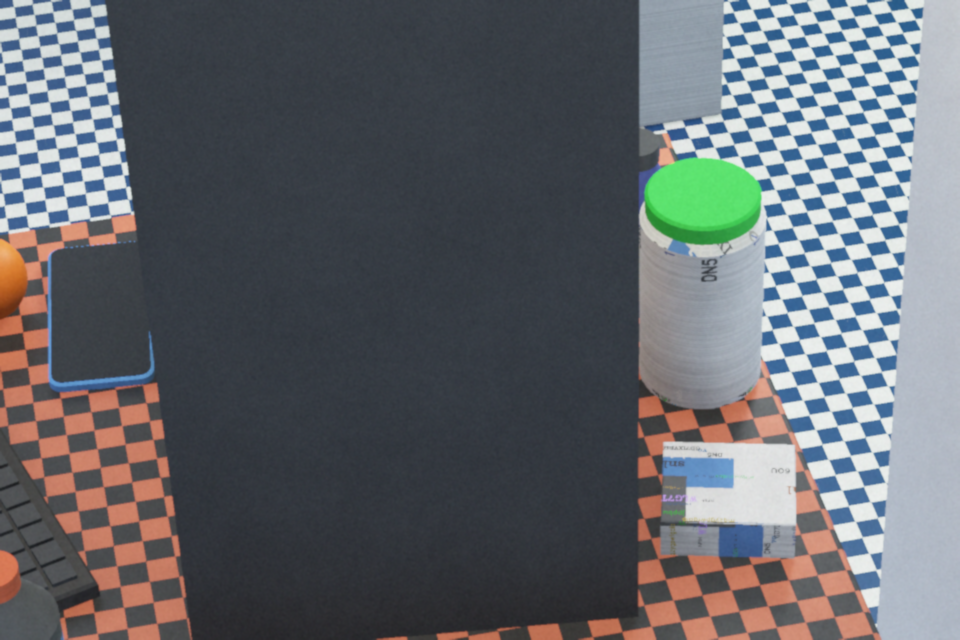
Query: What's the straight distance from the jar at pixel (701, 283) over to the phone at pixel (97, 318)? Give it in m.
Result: 0.42
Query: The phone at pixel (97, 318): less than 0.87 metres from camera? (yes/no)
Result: no
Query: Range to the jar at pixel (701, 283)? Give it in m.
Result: 1.90
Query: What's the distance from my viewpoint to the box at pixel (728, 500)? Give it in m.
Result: 1.87
